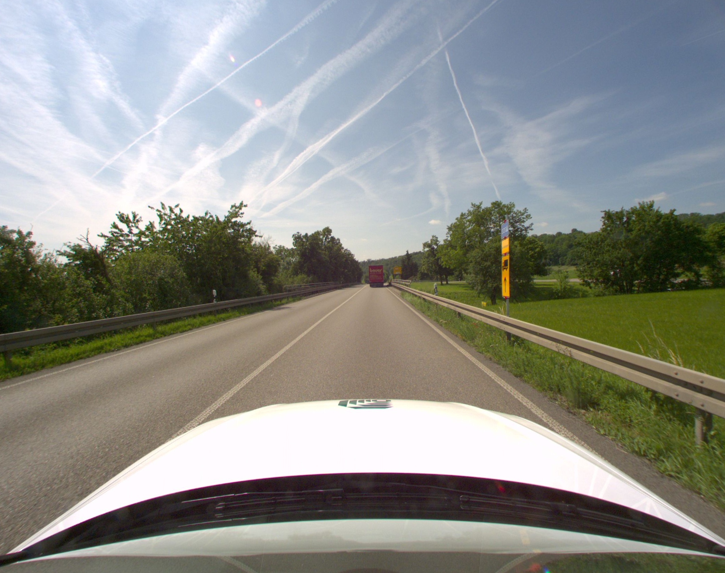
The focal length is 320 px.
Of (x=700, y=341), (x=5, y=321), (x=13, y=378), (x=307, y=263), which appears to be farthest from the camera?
(x=307, y=263)

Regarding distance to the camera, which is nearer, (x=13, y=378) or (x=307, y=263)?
(x=13, y=378)

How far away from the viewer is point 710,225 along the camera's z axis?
36.4m

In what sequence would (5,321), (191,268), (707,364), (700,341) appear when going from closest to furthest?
(5,321)
(707,364)
(700,341)
(191,268)

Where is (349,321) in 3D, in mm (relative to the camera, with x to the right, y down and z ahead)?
(-506, 1261, 11886)

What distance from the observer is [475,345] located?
7309mm

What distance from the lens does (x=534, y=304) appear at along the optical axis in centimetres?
2780

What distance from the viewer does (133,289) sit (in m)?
13.6

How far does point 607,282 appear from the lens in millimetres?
36042

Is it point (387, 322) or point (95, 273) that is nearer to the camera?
point (387, 322)

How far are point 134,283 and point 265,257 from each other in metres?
17.0

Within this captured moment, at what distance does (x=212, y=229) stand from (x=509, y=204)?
56.2 meters

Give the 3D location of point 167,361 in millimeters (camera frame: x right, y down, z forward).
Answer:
(-3870, 1460, 6416)

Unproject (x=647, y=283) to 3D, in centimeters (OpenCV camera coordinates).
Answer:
(3054, -33, 3492)

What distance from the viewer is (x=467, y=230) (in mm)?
61299

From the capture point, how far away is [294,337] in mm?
8687

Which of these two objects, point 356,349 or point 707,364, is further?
point 707,364

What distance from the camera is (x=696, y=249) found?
3246cm

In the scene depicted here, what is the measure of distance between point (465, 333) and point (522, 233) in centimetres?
6192

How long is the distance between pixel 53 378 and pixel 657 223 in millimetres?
45130

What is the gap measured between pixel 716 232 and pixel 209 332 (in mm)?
50617

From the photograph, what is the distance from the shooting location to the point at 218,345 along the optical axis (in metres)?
7.89

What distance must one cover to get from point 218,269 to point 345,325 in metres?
12.0
